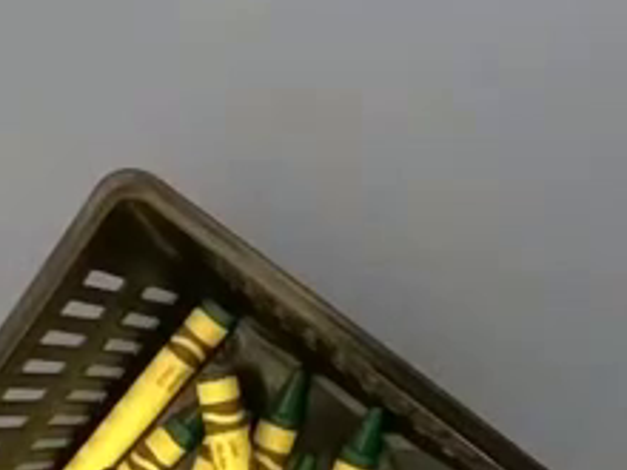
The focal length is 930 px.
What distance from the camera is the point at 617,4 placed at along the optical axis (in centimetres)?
20.5

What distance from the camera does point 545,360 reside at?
0.202 metres

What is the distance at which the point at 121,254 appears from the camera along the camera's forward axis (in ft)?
0.551

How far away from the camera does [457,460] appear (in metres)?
0.167

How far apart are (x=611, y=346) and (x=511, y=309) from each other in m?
0.021

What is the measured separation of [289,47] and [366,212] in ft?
0.133

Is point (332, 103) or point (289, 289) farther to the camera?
point (332, 103)

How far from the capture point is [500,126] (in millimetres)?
206

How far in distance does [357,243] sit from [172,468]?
6.4 centimetres

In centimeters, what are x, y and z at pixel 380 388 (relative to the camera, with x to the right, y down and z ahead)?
(1.1, 2.8, 16.7)

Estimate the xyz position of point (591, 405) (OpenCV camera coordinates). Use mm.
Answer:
(56, 36, 201)

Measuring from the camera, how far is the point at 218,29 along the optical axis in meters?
0.214

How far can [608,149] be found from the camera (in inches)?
8.02

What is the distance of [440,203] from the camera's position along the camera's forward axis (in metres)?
0.206

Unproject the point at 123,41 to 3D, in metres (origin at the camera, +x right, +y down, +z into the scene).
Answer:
(-0.044, -0.045, 0.216)

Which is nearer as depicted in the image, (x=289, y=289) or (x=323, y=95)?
(x=289, y=289)

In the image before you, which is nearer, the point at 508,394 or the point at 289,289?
the point at 289,289

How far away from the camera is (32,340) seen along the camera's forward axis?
0.161 m

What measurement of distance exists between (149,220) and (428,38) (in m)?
0.080
